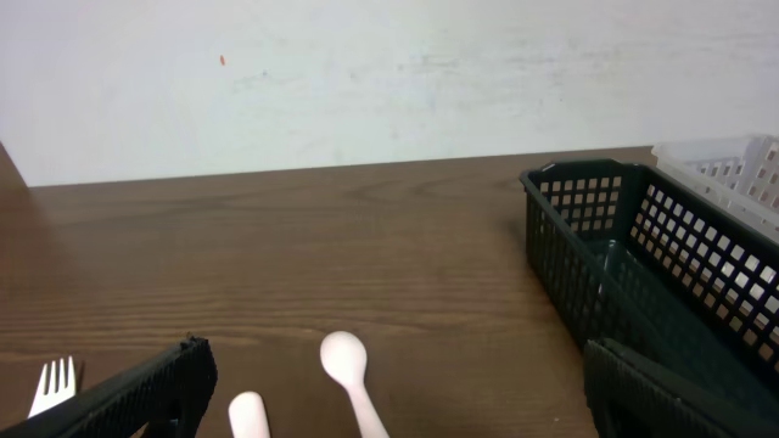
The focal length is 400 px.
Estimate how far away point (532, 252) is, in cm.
37.5
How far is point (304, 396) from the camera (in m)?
0.278
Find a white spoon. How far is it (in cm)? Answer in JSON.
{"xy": [247, 408], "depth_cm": 26.8}
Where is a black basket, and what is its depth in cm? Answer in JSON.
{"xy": [655, 269], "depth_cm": 35.6}
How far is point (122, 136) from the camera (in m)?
0.594
